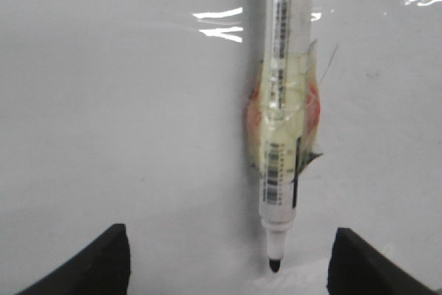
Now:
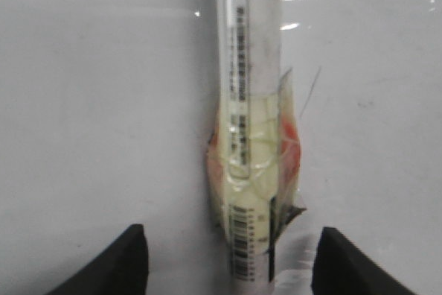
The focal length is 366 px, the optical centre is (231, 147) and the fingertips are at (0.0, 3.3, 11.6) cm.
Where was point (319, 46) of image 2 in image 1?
[338, 26]
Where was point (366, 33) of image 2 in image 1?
[374, 17]
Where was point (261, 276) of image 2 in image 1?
[287, 201]
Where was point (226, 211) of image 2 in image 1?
[262, 148]
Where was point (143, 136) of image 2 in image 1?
[196, 93]
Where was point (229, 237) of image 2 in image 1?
[263, 170]
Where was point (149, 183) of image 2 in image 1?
[199, 132]
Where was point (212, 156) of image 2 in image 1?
[252, 108]
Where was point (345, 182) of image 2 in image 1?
[354, 139]
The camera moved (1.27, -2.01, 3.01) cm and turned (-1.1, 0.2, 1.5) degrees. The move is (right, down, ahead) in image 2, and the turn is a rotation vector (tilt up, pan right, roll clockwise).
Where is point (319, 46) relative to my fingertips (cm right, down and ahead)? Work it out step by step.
Match in image 1: (338, 26)
Lens distortion: small
Corrected for the turn = (338, 26) rotated by (1.1, -0.2, -1.5) degrees = (334, 16)
Shift in y = 16 - 46 = -30 px
Pixels from centre = 16 - 147 = -131 px
Depth = (focal length * move down - pixels from centre * move ahead) / shift = (366 * (-2.01) - (-131) * 3.01) / (-30) = (-735.66 - (-394.31)) / (-30) = -341.35 / (-30) = 11.4 cm
Right of the camera = (x - centre x) * depth / focal length = (319 - 231) * 11.4 / 366 = 2.7 cm
Down from the camera = (y - centre y) * depth / focal length = (46 - 147) * 11.4 / 366 = -3.1 cm
Offset = (right, down, depth) - fingertips = (2.7, -3.1, 11.4) - (0.0, 3.3, 11.6) = (2.7, -6.4, -0.2) cm
Between the fingers? no
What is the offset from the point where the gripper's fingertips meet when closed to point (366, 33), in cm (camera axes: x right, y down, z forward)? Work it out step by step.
Match in image 1: (374, 17)
Lens distortion: small
Corrected for the turn = (374, 17) rotated by (1.1, -0.2, -1.5) degrees = (370, 5)
Shift in y = 5 - 33 = -28 px
Pixels from centre = 5 - 147 = -142 px
Depth = (focal length * move down - pixels from centre * move ahead) / shift = (366 * (-2.01) - (-142) * 3.01) / (-28) = (-735.66 - (-427.42)) / (-28) = -308.24 / (-28) = 11.0 cm
Right of the camera = (x - centre x) * depth / focal length = (366 - 231) * 11.0 / 366 = 4.1 cm
Down from the camera = (y - centre y) * depth / focal length = (33 - 147) * 11.0 / 366 = -3.4 cm
Offset = (right, down, depth) - fingertips = (4.1, -3.4, 11.0) - (0.0, 3.3, 11.6) = (4.1, -6.7, -0.6) cm
Between the fingers? no
